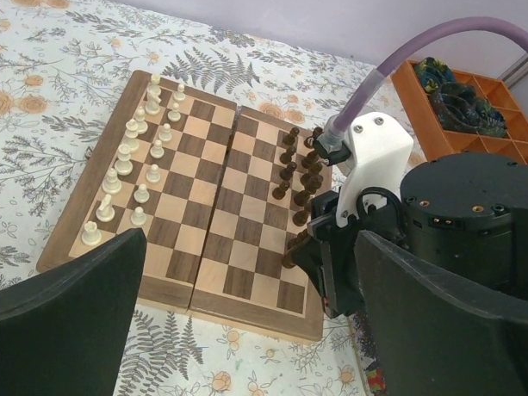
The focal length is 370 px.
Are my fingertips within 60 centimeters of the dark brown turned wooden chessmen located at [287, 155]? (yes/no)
Yes.
